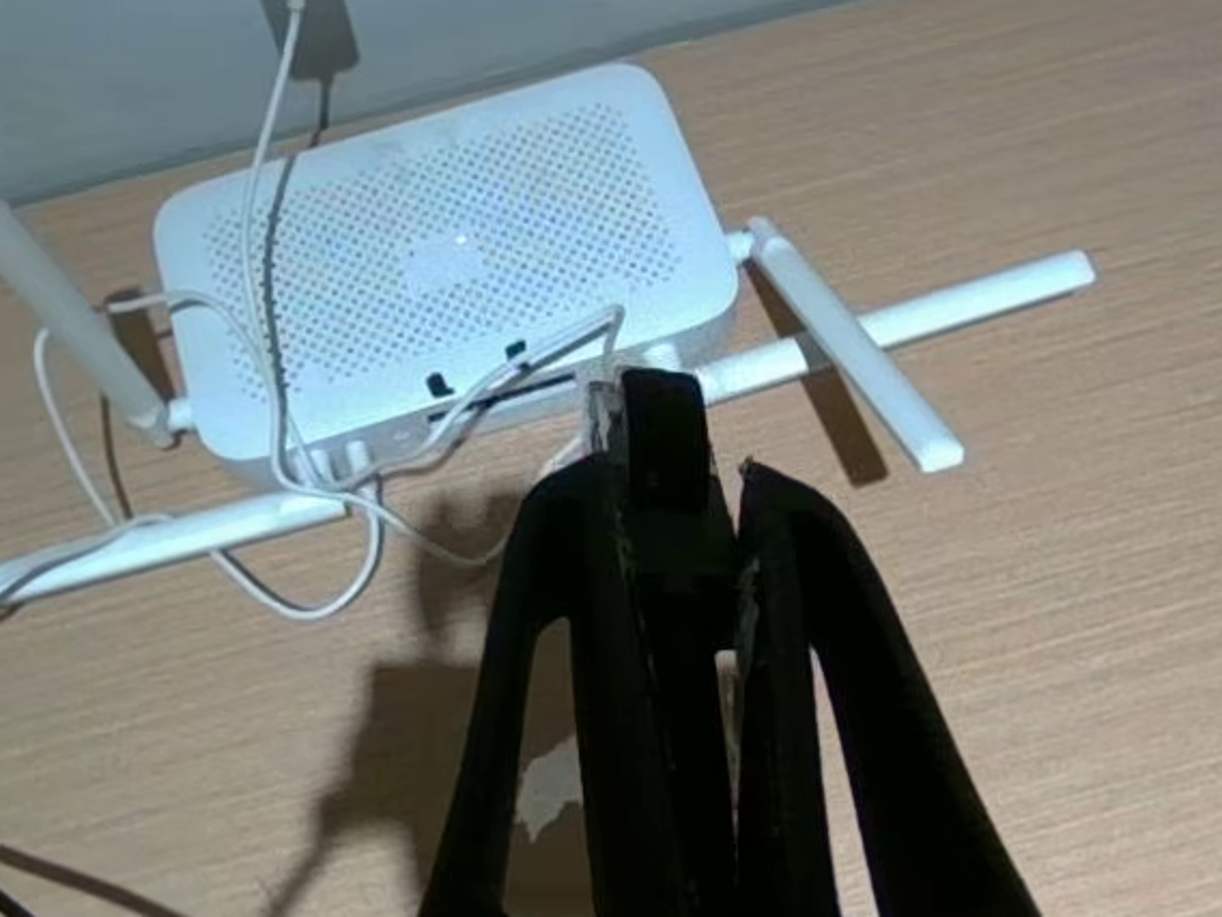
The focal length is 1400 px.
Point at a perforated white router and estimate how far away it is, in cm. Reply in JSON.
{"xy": [502, 220], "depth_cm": 51.3}
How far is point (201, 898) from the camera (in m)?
0.463
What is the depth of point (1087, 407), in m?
0.511
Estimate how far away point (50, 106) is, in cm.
52.4
